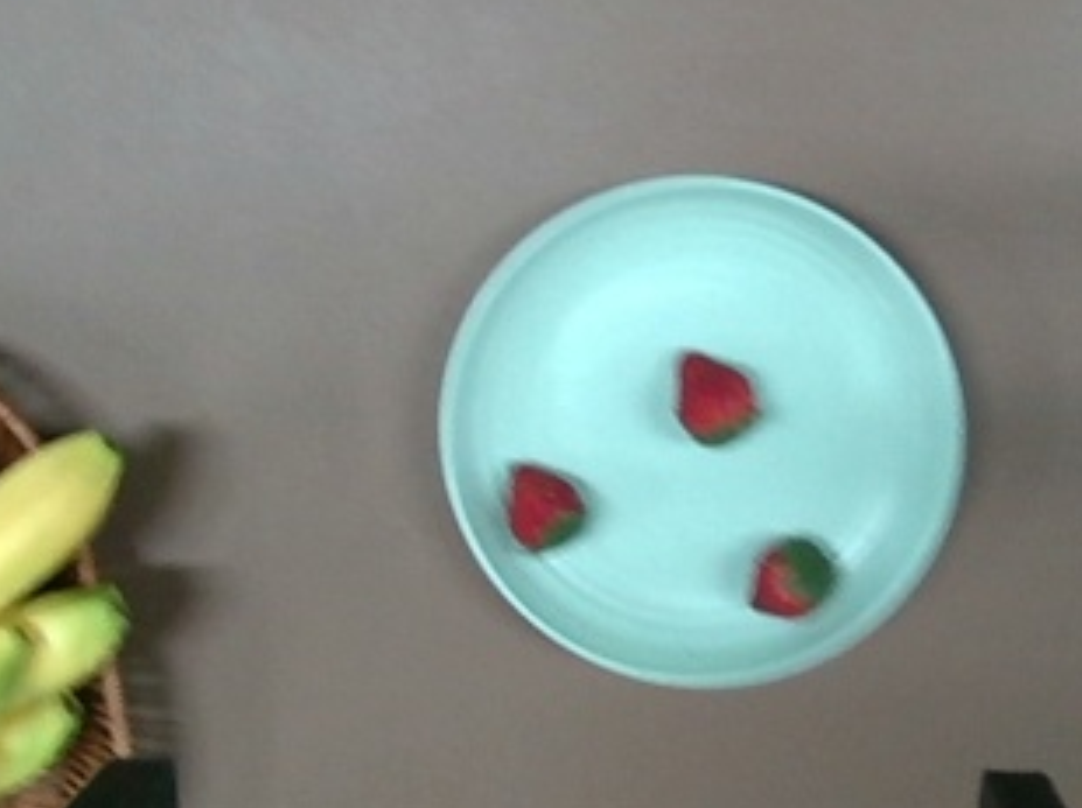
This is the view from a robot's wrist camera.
From the mint-green plate at pixel (x=667, y=267) to the red strawberry at pixel (x=719, y=410): what is the 3D move in camera-relative left/right, up/down and forward/back? Measure in cm. Count right and up and forward as positive. Answer in JSON. Answer: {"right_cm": 2.0, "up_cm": -5.5, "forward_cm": -1.8}
Looking at this image, is the mint-green plate at pixel (x=667, y=267) too wide for a gripper whose fingers open to 10 cm? Answer in JSON. Answer: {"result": true}
